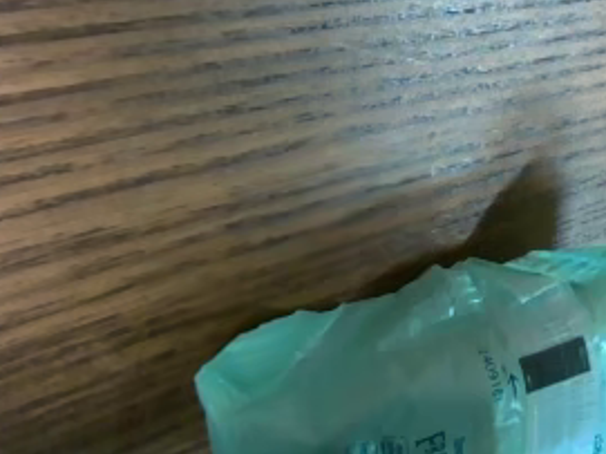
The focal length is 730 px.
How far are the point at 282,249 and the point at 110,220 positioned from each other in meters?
0.02

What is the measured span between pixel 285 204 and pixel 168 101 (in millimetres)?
19

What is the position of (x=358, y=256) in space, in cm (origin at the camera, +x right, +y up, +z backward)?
(0.8, -0.4, -9.8)

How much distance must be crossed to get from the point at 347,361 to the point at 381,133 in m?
0.03

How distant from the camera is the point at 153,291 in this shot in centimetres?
8.5

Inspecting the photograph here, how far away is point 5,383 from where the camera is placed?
0.266 ft

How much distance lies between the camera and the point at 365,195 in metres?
0.10

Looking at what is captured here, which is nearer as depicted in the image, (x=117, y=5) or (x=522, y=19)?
(x=117, y=5)

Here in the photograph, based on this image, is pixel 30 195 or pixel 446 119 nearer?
pixel 30 195

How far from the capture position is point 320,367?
9.1 centimetres

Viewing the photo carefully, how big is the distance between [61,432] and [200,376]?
0.02 meters

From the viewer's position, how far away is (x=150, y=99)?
0.08 m

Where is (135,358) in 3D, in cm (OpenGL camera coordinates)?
(-1.9, -1.5, -8.8)

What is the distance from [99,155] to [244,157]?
1.6 cm

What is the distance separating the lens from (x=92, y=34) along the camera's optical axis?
72 millimetres

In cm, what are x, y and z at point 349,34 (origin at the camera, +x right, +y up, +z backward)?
(0.6, 2.2, -8.5)

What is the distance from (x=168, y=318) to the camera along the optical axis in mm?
88

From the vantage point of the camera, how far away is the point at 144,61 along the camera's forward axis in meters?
0.07

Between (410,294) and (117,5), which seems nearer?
(117,5)

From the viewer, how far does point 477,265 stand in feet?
0.34
